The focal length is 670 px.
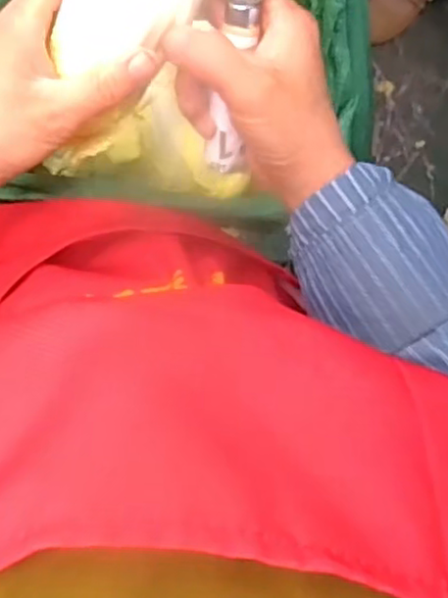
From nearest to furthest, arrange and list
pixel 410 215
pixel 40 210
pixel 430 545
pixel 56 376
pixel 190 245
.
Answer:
pixel 430 545
pixel 56 376
pixel 410 215
pixel 190 245
pixel 40 210

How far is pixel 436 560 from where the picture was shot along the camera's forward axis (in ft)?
0.630

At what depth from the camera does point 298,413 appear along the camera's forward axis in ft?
0.697

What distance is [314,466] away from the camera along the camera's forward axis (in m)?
0.199

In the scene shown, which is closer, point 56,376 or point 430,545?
point 430,545

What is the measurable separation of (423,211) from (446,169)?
3.261 feet

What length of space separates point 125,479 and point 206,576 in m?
0.036

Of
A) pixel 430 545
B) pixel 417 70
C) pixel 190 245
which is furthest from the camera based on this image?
pixel 417 70

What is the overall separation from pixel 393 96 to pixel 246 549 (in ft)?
3.861

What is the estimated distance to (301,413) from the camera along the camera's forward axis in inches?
8.37

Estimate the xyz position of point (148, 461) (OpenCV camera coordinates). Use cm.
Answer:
(-2.0, 4.1, 18.0)

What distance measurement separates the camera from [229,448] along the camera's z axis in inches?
7.58

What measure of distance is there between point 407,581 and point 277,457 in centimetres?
4.3

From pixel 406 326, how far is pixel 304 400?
0.136 metres

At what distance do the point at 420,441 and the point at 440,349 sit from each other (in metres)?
0.124

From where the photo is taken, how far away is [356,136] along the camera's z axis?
0.775 m

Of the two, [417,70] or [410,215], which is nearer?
[410,215]

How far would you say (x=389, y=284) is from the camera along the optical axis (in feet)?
1.098

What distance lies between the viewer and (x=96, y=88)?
304 millimetres

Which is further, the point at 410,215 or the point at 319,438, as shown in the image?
the point at 410,215

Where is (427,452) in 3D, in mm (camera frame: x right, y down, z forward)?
(62, 46, 217)

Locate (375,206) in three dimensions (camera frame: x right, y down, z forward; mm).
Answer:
(75, -47, 333)

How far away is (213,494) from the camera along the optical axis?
6.94 inches
